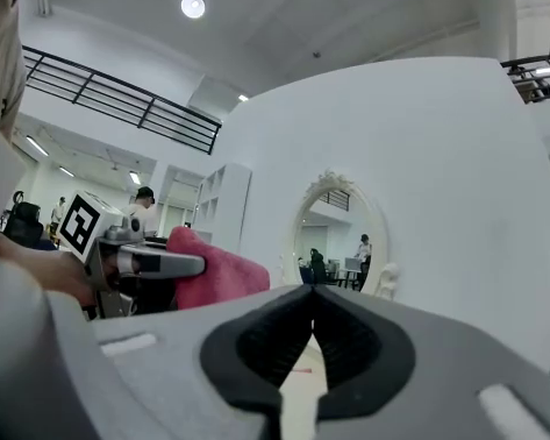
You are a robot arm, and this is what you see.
What's the distance to pixel (397,291) from the camera position, in mm? No need to be exact.
Answer:
565
Determine whether pixel (381,77) or pixel (213,112) is closer to the camera.
Answer:
pixel (381,77)
Please tell me the depth of pixel (209,181) as seen from the camera. (Unit: mm) No need to be exact.
Answer:
2146
Give me the range from the camera to pixel (254,77). (Unit: mm) No need to be exact.
Answer:
4133
